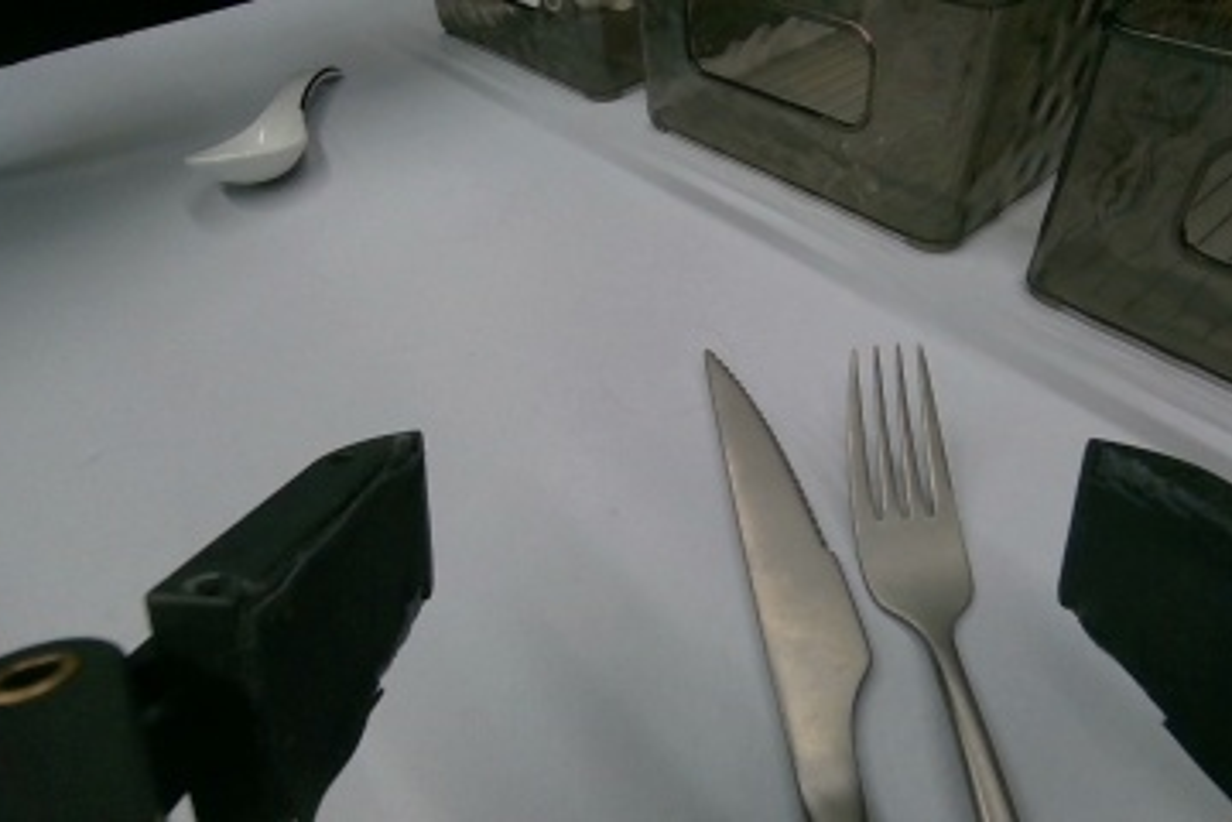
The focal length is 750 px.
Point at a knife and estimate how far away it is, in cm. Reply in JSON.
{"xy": [812, 638], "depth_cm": 15.4}
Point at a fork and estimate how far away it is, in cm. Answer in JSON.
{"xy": [905, 505], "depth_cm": 17.4}
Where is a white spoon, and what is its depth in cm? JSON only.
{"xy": [254, 155], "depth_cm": 30.6}
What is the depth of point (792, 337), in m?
0.217
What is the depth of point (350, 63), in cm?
39.6
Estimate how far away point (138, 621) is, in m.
0.173
